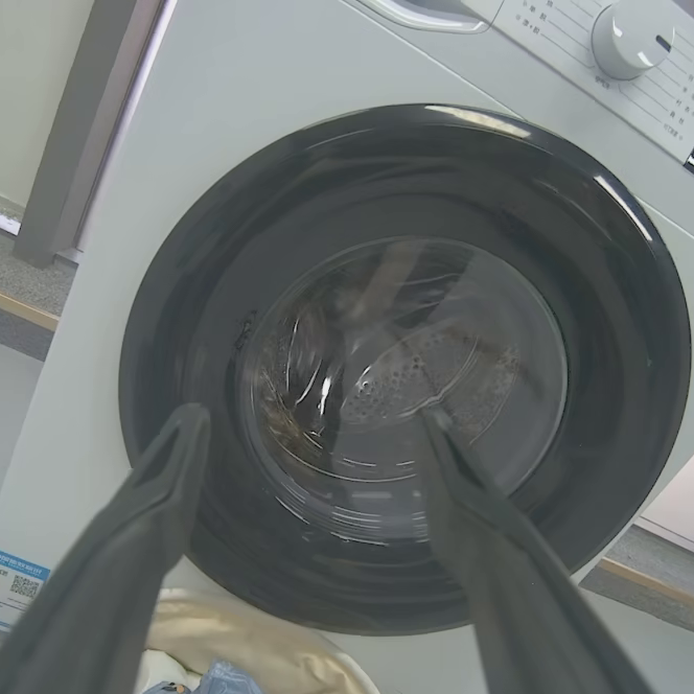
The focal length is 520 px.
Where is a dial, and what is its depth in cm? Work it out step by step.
Location: (631, 29)
Endpoints: (592, 40), (673, 40)
Apparent size = 673 - 592 = 81 px
Actual size: about 6.5 cm
Depth = focal length * actual size / apparent size = 520 * 6.5 / 81 = 41.7 cm
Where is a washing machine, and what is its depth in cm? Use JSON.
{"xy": [487, 207], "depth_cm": 41.6}
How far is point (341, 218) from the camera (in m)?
0.417
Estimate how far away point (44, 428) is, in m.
0.477
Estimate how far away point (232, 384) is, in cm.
47.5
